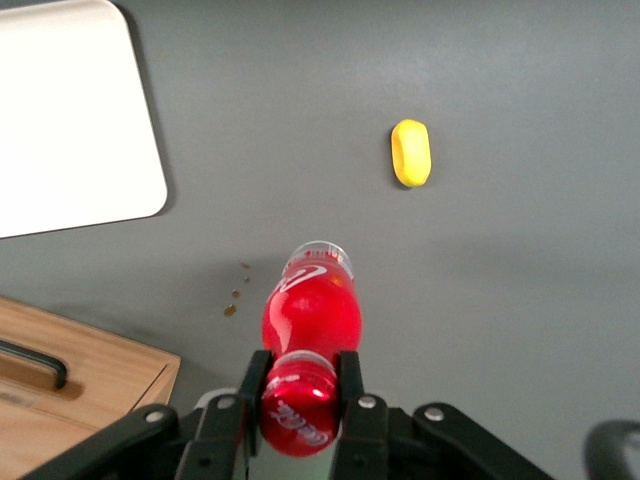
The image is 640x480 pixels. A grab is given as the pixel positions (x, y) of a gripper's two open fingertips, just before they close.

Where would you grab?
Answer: [[385, 156], [433, 150]]

